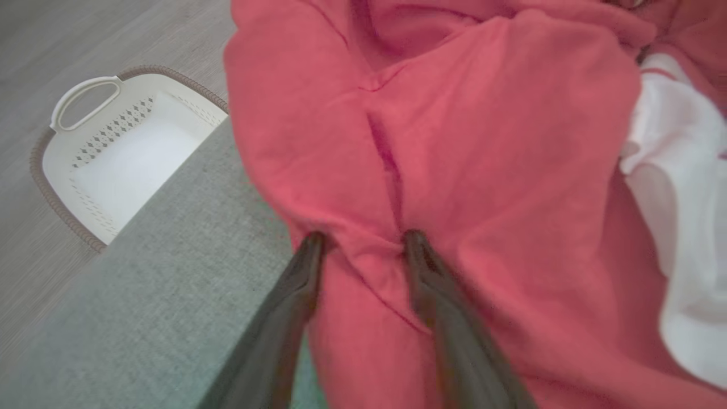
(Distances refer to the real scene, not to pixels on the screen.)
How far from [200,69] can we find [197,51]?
0.190 feet

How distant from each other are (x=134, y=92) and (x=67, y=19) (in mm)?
582

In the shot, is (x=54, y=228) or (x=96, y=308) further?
(x=54, y=228)

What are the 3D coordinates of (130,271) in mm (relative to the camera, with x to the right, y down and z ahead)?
(-100, 23, 116)

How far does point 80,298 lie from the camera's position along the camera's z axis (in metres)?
0.116

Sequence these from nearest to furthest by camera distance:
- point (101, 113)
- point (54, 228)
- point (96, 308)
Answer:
1. point (96, 308)
2. point (101, 113)
3. point (54, 228)

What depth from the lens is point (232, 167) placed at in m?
0.128

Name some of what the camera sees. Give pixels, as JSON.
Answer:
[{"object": "garment", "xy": [454, 142]}, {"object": "white plastic basket", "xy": [130, 153]}]

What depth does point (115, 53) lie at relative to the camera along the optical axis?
629 millimetres

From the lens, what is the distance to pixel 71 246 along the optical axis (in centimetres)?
45.8

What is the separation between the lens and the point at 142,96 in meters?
0.436

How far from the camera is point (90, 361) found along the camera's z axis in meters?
0.102

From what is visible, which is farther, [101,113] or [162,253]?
[101,113]

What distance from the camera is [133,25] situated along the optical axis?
664 millimetres

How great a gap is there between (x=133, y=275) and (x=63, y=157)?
452 millimetres

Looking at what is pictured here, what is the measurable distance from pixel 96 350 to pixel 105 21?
3.191ft

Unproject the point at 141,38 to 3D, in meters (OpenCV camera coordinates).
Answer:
(-0.545, -0.440, 0.649)

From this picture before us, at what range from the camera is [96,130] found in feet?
1.357
